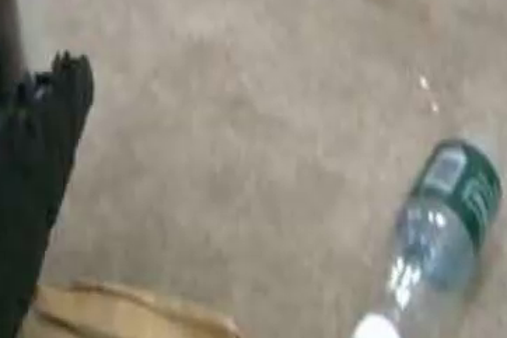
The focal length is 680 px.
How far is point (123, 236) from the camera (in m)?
0.505
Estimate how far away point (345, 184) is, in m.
0.565
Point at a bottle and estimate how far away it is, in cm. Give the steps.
Location: (430, 251)
Edges: (390, 254), (469, 285)
Span in the image = sqrt((469 - 390)**2 + (285 - 254)**2) = 85 px
Actual span ~ 5.8 cm
Depth = focal length * actual span / span in the image = 680 * 5.8 / 85 = 46.4 cm
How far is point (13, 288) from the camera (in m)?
0.098
